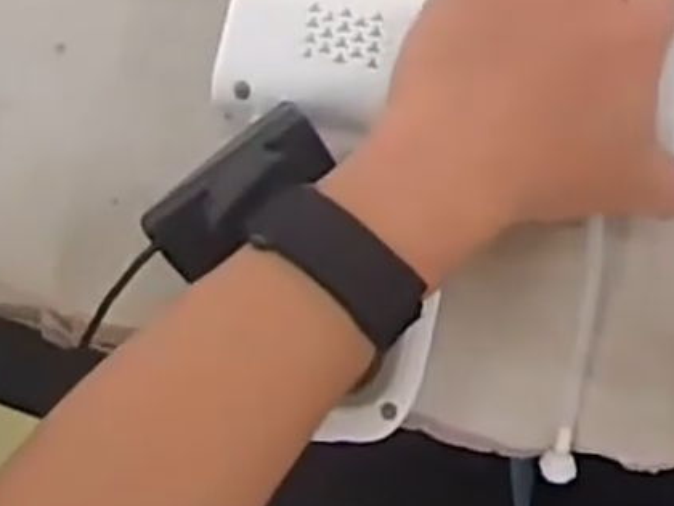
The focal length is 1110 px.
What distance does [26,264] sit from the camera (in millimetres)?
485

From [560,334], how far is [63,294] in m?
0.211

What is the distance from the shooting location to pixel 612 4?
405 millimetres

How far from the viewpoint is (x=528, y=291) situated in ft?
1.481

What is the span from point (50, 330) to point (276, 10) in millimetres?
170

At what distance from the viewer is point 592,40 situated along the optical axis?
0.397m

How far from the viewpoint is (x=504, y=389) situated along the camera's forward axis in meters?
0.457

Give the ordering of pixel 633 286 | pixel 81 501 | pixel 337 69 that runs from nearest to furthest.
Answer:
pixel 81 501, pixel 337 69, pixel 633 286

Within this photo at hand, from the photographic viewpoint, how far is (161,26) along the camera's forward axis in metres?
0.480

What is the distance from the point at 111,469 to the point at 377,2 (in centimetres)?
19.8

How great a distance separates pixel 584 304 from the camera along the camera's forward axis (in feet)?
1.474

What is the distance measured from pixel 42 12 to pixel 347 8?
153 mm

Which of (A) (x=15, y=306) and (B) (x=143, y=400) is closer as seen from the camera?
(B) (x=143, y=400)

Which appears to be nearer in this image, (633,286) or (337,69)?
(337,69)

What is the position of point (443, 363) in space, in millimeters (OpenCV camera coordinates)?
(44, 46, 458)

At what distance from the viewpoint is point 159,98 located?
1.582 feet

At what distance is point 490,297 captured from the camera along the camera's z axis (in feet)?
1.483

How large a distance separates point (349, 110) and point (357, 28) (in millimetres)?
31

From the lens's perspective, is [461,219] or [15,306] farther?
[15,306]

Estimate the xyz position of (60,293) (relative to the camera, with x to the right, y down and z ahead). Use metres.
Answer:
(-0.119, 0.017, 0.479)

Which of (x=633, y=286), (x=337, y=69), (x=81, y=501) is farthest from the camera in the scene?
(x=633, y=286)

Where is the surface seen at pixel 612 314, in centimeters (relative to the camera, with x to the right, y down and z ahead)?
(11.4, 2.5, 45.9)
